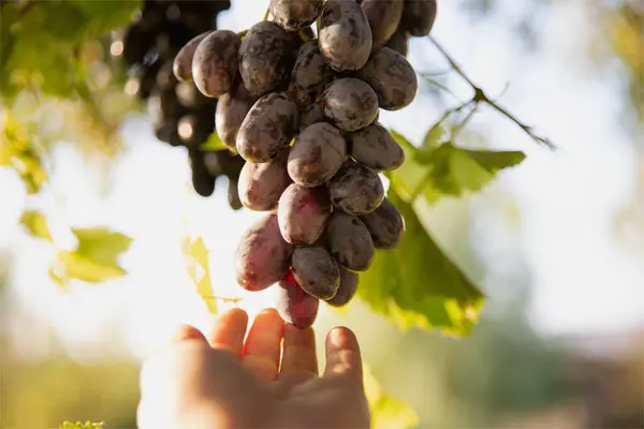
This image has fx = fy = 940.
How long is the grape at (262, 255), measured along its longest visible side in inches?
1.1
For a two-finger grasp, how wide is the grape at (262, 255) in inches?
0.7
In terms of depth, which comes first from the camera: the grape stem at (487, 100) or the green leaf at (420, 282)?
grape stem
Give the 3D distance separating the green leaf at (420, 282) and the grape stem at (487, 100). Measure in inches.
3.9
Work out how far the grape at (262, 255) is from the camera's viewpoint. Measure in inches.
12.7
